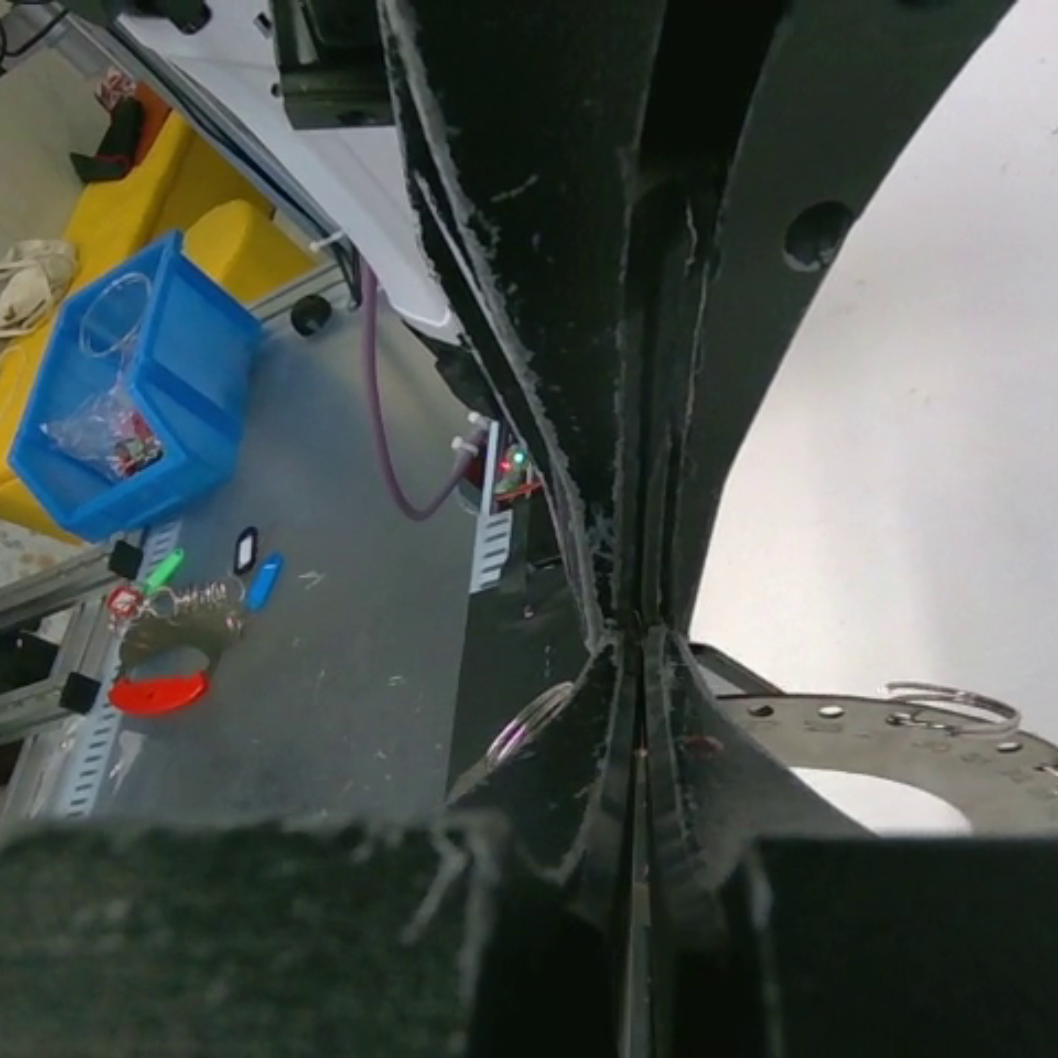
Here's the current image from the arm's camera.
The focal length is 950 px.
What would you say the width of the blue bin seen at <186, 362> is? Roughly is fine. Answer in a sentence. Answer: The blue bin seen at <186, 362> has a width of 243 millimeters.
